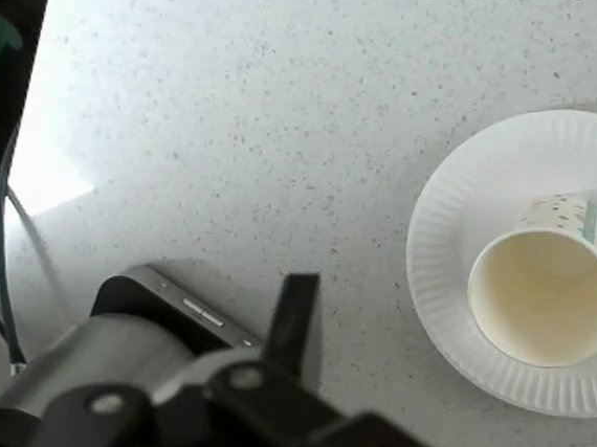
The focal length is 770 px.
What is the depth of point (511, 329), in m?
0.461
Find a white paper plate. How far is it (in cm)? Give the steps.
Pixel: (555, 151)
Opposite edges: (572, 111), (572, 416)
Apparent size = 416 - 111 = 305 px
True size ≈ 22.3 cm
Depth = focal length · true size / apparent size = 770 · 22.3 / 305 = 56.3 cm
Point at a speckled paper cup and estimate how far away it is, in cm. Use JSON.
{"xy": [546, 294], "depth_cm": 48.4}
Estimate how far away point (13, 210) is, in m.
0.704
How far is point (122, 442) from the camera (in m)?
0.100
